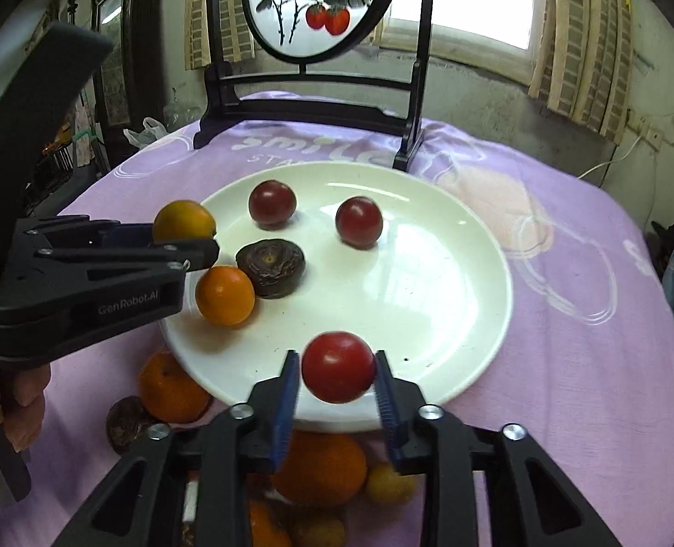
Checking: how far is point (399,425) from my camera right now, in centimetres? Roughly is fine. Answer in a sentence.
The estimated depth of point (399,425) from the camera is 7 centimetres.

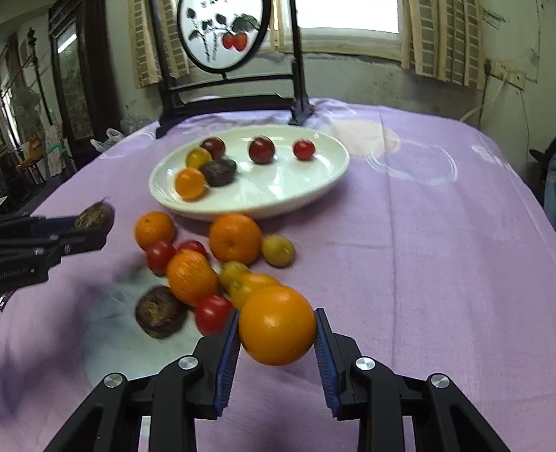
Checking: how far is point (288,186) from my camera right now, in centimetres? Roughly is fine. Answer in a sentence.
The estimated depth of point (288,186) from the camera is 30 centimetres.

